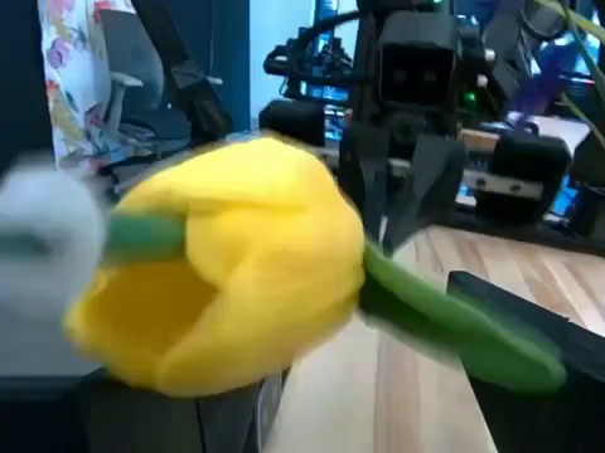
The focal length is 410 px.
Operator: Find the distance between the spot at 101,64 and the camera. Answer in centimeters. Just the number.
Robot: 240
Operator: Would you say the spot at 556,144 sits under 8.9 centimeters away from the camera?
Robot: no
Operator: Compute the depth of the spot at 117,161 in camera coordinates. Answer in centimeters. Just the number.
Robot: 278
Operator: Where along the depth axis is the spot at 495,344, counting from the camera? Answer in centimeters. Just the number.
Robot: 7
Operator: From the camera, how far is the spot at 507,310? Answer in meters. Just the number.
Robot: 0.08
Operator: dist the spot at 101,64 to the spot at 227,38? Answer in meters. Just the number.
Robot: 1.32
